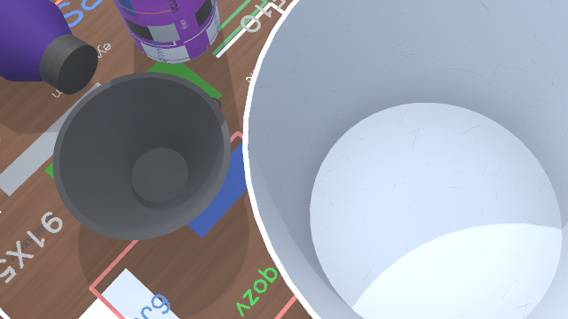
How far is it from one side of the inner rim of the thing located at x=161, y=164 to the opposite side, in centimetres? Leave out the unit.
8.0
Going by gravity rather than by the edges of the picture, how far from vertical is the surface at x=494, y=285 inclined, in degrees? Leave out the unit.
90
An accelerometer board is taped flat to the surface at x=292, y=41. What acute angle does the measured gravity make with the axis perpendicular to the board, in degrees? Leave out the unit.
80
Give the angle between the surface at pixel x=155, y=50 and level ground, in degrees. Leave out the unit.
90
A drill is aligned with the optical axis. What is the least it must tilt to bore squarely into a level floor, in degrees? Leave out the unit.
19
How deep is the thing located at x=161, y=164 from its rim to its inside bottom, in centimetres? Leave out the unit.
3.6
